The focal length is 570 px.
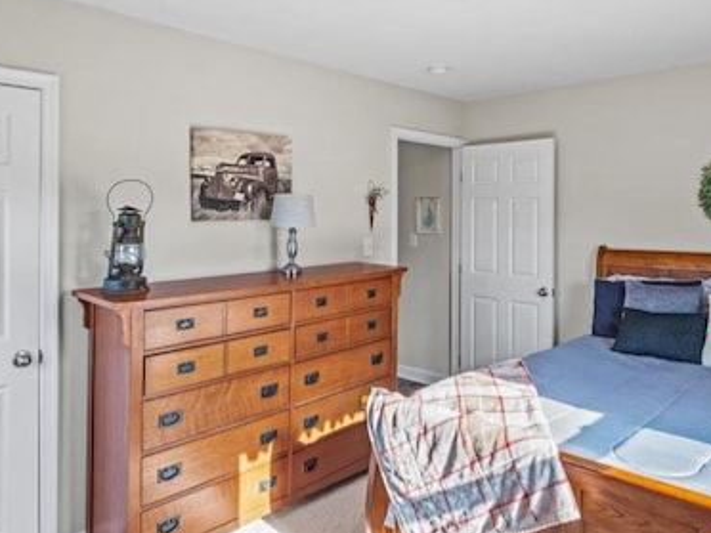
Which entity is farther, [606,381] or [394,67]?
[394,67]

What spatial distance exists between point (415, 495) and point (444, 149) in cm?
341

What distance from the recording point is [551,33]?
290 cm

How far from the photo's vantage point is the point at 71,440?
2.75 metres

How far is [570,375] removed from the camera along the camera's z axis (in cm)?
273

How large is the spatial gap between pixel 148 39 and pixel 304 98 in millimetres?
1008

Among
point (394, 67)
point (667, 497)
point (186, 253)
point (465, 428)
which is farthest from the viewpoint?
point (394, 67)

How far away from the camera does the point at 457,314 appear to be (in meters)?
4.84

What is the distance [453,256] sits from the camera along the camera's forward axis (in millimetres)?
4838

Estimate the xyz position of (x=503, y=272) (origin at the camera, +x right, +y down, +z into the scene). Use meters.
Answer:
(1.18, 0.04, 4.47)

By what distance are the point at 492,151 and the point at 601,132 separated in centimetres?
86

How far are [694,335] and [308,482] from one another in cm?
216

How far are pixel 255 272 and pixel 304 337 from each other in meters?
0.57

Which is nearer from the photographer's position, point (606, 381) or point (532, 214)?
point (606, 381)

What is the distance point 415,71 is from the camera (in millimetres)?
3747

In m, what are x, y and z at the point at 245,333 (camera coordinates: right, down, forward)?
(-0.50, 0.30, 2.77)

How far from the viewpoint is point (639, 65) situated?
349 centimetres

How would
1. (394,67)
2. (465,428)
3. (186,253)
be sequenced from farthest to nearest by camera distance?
(394,67) > (186,253) > (465,428)

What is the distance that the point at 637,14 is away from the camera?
2590 millimetres

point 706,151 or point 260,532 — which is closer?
point 260,532

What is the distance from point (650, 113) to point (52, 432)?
12.7ft

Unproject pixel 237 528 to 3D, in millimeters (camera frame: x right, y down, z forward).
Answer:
(-536, 1212, 2833)

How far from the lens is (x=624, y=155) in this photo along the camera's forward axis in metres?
3.82
